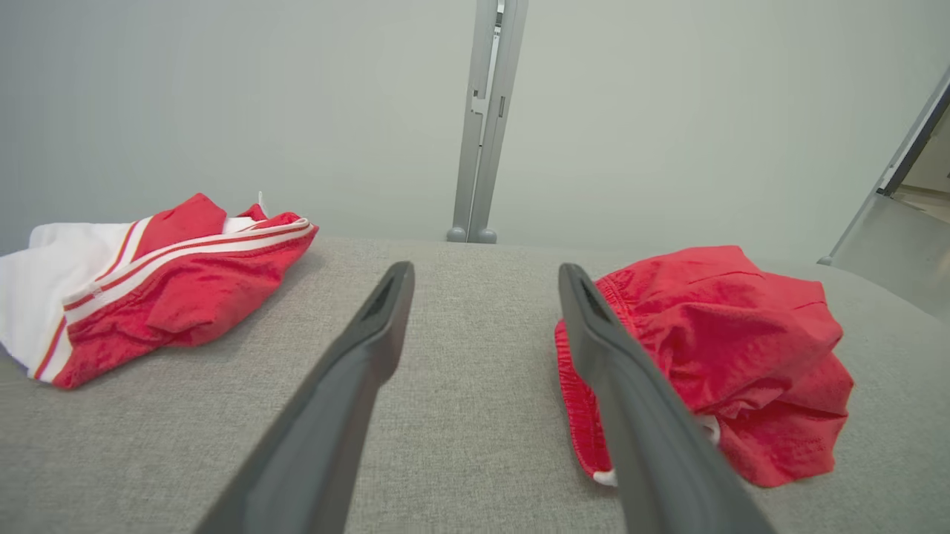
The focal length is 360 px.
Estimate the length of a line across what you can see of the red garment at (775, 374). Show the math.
Actual span ≈ 15.1 cm
Endpoints: (680, 251), (832, 447)
Span in the image = √((832 − 680)² + (447 − 251)²) = 248 px
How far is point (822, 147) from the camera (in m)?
0.761
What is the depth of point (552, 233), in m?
0.787
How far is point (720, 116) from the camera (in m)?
0.697
